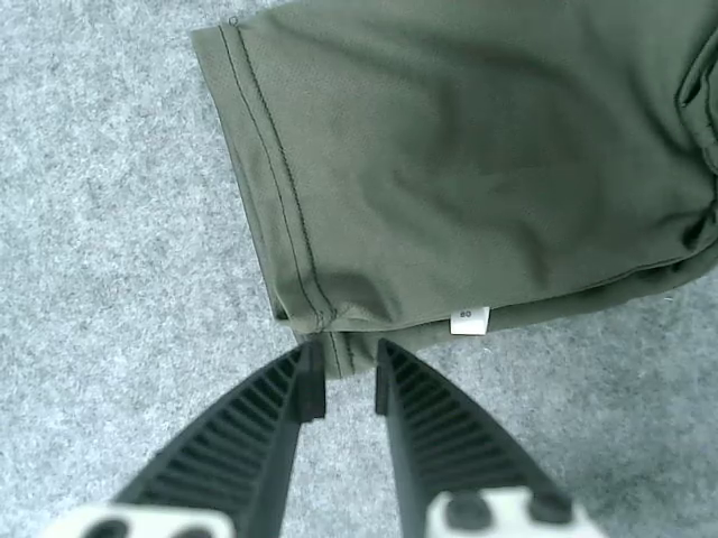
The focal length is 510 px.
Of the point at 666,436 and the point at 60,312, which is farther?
the point at 60,312

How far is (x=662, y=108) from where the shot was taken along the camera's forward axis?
8.17 inches

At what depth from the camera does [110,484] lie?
254 millimetres

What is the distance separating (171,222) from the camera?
9.34 inches

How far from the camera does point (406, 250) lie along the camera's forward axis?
0.225 meters

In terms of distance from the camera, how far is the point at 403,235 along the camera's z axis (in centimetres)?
22.4

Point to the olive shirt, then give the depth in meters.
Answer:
[471, 168], 0.218 meters

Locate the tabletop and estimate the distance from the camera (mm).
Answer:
[102, 281], 244 mm

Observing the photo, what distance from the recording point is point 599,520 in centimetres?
22.8

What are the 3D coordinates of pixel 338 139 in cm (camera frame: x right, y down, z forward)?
(-0.8, -5.7, 22.2)

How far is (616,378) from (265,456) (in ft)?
0.604

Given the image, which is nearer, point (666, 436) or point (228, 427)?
point (228, 427)

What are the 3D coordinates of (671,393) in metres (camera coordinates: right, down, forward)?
(0.136, 0.053, 0.219)

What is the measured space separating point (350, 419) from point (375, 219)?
9.4 centimetres

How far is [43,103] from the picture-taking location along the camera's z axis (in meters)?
0.239

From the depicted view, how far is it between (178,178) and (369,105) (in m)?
0.094

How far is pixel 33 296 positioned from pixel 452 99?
0.721 ft

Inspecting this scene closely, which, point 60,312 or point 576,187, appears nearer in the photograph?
point 576,187

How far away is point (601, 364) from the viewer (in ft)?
0.725
